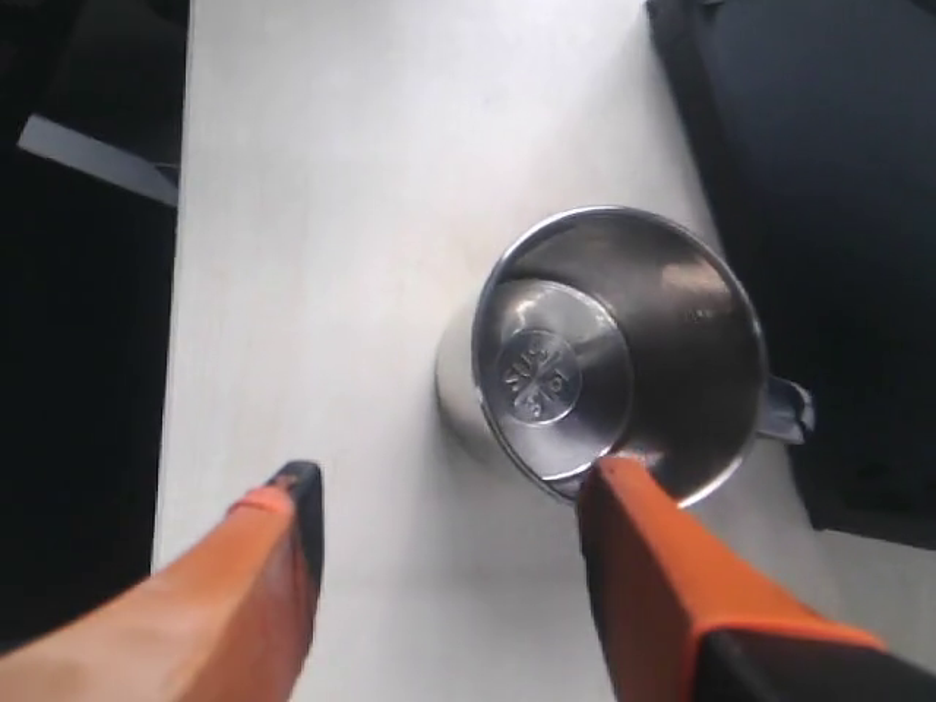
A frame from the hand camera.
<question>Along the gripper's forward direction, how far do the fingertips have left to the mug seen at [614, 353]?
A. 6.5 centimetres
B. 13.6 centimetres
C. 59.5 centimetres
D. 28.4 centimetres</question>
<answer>B</answer>
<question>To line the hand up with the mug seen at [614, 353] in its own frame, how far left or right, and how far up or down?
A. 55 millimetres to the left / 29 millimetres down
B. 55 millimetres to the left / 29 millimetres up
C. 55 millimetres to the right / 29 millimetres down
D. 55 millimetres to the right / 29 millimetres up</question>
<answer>C</answer>
